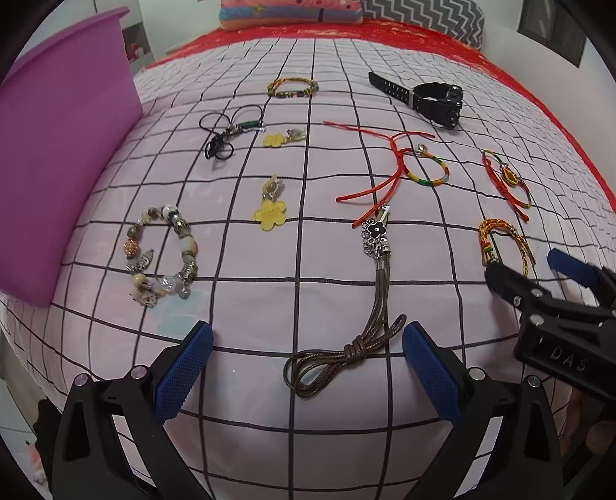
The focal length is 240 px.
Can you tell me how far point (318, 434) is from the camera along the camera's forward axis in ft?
0.291

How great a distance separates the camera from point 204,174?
0.165 metres

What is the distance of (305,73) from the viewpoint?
263mm

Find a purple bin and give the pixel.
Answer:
(57, 165)

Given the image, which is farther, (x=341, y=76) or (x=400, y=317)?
(x=341, y=76)

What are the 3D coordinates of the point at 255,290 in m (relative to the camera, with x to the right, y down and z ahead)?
(-0.029, 0.018, 0.123)

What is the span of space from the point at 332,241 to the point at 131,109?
0.323 meters

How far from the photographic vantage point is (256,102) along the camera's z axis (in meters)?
0.218

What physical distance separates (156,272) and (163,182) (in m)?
0.082

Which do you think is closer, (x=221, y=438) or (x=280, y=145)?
(x=221, y=438)

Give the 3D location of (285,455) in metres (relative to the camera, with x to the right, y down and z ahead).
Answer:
(-0.011, 0.096, 0.084)

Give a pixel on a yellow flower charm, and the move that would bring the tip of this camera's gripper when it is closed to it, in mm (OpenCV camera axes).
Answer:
(270, 217), offset (-23, -60, 14)

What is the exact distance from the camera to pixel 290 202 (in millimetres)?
149

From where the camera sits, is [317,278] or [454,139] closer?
[317,278]

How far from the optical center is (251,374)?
0.104m

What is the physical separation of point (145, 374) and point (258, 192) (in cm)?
12.9

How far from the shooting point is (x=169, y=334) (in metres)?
0.112

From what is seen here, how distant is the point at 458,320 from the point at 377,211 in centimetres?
8.3

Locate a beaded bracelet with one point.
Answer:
[161, 259]

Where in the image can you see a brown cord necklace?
[348,348]

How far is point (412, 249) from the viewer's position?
5.14 inches
